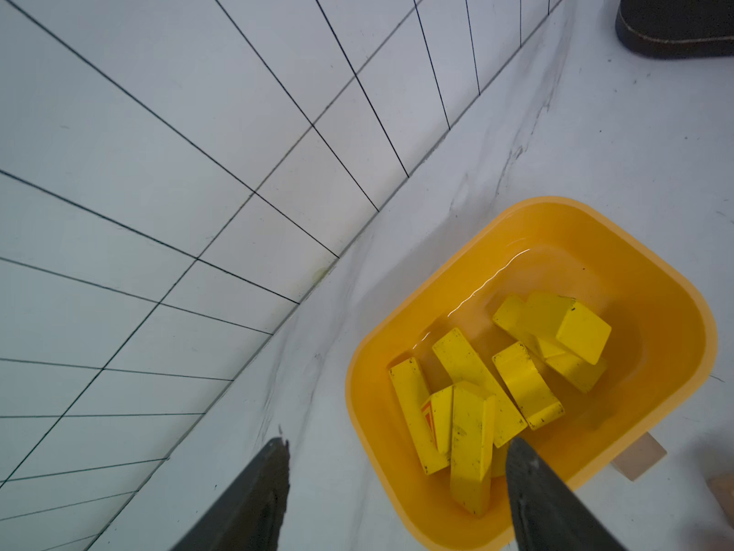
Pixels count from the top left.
Input: Someone facing the camera is told to glance toward the yellow-orange oblong plastic tub at (553, 245). With 12 o'clock straight ahead, should they glance nearer 9 o'clock or 3 o'clock?
A. 3 o'clock B. 9 o'clock
Output: B
Input: Say the yellow-orange oblong plastic tub at (553, 245) is blown leftward. Does it drift toward the edge or the middle of the image?
A. the edge B. the middle
Output: B
